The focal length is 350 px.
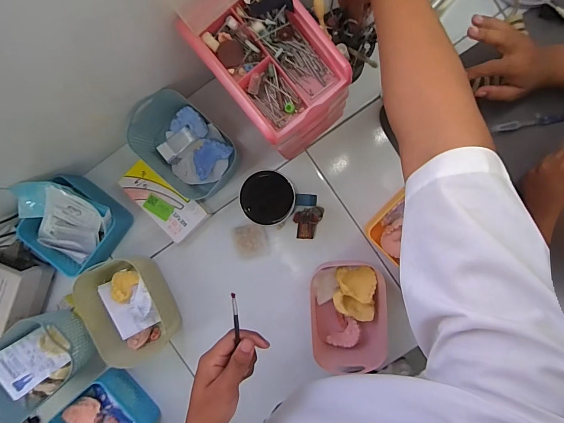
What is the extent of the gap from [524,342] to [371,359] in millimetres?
389

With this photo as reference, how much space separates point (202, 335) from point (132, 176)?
0.31 metres

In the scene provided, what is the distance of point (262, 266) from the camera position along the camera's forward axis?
0.63 meters

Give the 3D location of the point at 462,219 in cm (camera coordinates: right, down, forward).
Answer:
(14.0, 0.6, 26.7)

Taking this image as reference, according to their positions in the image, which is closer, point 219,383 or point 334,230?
point 219,383

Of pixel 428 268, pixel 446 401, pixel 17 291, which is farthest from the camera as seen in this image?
pixel 17 291

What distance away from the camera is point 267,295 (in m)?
0.64

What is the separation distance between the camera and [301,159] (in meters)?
0.62

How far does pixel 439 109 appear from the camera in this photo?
30.0 centimetres

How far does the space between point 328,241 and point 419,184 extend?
1.066ft

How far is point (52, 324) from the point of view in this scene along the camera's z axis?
1.914ft

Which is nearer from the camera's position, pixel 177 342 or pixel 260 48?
pixel 260 48

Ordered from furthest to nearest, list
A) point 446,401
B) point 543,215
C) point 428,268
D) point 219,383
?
point 543,215 > point 219,383 > point 428,268 > point 446,401

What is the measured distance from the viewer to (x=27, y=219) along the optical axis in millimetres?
613

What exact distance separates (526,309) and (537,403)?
0.191 feet

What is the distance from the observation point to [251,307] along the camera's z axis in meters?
0.64

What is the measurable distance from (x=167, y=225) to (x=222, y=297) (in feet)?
0.53

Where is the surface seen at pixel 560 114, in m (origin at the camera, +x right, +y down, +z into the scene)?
(0.471, -0.165, 0.576)

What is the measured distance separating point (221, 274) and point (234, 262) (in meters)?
0.03

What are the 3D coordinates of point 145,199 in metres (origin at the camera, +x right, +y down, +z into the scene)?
(-0.234, -0.021, 0.625)

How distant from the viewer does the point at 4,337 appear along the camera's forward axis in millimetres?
585

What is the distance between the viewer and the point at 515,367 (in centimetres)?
20.8
